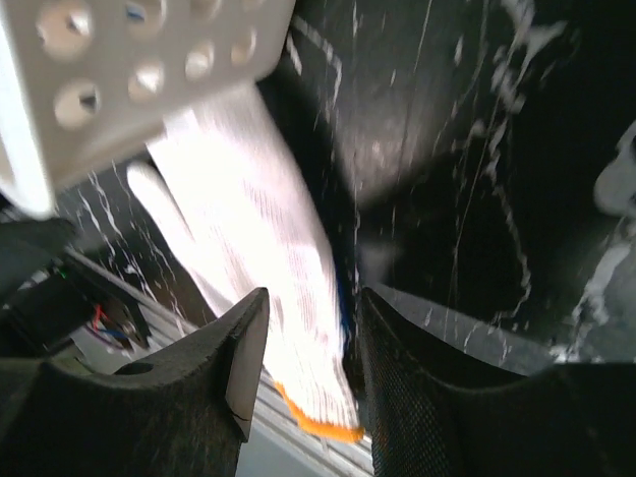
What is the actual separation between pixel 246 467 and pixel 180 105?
0.43m

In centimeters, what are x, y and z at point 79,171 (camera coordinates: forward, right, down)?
(8.2, -4.9, -1.4)

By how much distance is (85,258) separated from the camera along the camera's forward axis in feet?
1.28

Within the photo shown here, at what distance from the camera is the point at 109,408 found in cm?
4.2

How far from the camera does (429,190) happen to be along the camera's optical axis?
121 mm

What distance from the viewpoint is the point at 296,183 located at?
0.15m

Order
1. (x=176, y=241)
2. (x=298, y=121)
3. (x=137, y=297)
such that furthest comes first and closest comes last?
(x=137, y=297)
(x=176, y=241)
(x=298, y=121)

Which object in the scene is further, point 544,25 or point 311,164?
point 311,164

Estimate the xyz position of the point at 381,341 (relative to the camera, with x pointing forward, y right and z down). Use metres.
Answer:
(0.096, 0.015, 0.025)

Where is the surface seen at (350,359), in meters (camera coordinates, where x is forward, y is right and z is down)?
(0.196, 0.016, 0.060)

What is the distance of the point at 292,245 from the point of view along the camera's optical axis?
16.0 centimetres

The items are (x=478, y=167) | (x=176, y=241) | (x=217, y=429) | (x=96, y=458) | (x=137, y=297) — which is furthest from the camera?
(x=137, y=297)

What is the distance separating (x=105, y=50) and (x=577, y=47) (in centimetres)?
9.2

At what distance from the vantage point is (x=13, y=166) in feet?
0.23

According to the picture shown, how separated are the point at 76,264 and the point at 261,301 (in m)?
0.36

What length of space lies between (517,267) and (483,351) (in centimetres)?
4.0

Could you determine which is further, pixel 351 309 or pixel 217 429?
pixel 351 309

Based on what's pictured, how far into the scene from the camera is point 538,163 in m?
0.10

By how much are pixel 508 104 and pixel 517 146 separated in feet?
0.04

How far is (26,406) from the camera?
31 mm

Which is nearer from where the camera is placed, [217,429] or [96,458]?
[96,458]

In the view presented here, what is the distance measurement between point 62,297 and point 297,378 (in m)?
0.30

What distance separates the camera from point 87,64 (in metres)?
0.07
